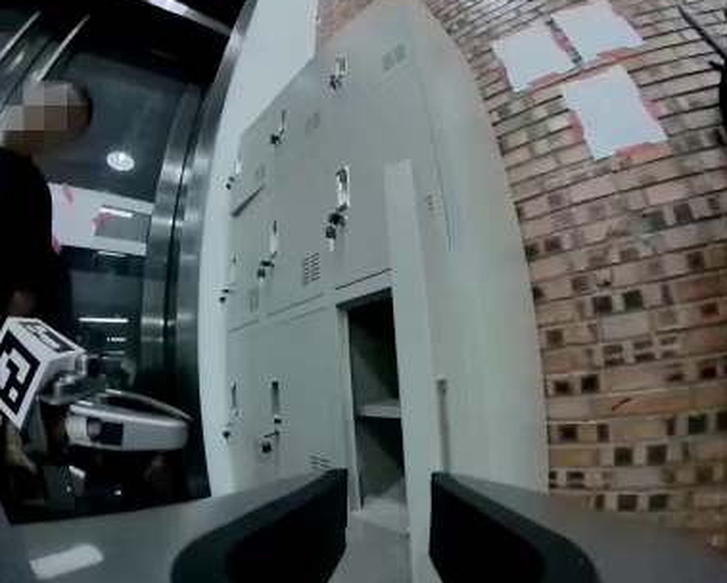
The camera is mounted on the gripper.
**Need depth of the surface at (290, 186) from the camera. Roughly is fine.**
~80 cm

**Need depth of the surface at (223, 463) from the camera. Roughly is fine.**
~87 cm

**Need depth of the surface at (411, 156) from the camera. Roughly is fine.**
~50 cm

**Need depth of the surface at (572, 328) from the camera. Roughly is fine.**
~59 cm

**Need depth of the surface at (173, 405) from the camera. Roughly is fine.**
~90 cm

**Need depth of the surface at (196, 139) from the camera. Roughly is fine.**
~116 cm

